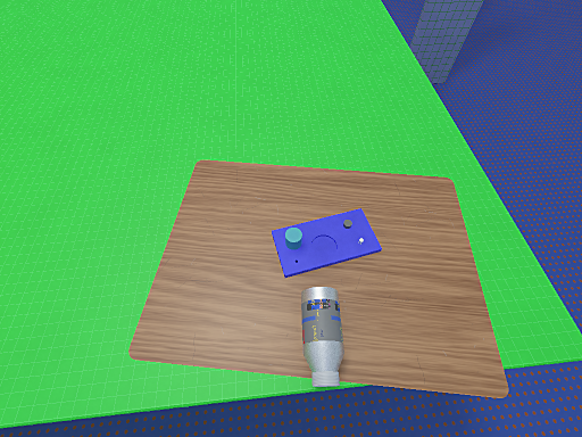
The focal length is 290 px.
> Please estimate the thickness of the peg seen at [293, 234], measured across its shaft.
2.4cm
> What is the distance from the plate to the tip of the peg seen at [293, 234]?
2.4cm
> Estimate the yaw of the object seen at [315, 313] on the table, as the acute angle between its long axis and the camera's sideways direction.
89 deg
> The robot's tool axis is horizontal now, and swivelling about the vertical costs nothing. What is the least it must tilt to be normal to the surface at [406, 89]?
90 deg
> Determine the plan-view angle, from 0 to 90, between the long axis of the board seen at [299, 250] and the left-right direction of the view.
16 deg
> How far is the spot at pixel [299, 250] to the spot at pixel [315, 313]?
10.7cm
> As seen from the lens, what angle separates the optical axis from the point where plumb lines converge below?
33 deg
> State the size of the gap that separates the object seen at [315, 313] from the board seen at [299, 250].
3.5cm
